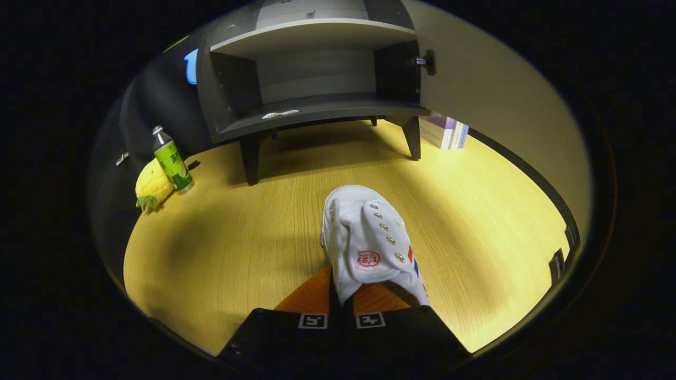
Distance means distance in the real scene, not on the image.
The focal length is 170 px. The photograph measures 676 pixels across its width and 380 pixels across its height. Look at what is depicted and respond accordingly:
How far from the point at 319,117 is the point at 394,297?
245 mm

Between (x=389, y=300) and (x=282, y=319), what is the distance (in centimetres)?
6.4

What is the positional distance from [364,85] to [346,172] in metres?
0.395

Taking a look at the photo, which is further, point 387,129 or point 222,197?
point 387,129

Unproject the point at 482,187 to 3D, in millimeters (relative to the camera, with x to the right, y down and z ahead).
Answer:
(276, -21, 258)

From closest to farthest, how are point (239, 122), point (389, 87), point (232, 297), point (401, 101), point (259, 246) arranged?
1. point (232, 297)
2. point (259, 246)
3. point (239, 122)
4. point (401, 101)
5. point (389, 87)

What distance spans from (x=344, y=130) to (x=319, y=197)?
30.1 centimetres

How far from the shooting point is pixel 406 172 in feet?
0.974

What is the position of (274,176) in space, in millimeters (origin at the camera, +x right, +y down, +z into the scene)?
(-127, -44, 306)

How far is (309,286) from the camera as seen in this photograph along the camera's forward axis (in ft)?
0.360

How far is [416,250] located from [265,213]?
212mm

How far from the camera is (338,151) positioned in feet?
1.195

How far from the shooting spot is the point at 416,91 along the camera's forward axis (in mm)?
248

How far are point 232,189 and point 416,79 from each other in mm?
425

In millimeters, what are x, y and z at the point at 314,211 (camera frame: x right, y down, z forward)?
(-38, 23, 237)

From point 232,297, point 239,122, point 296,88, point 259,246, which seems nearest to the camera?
point 232,297

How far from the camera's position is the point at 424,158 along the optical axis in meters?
0.334

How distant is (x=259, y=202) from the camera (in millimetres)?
256

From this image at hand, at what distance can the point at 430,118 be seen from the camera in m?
0.368

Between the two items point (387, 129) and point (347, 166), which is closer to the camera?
point (347, 166)

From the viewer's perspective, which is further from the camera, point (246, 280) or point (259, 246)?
point (259, 246)

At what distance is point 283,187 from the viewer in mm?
282

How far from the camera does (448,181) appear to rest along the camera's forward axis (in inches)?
10.77
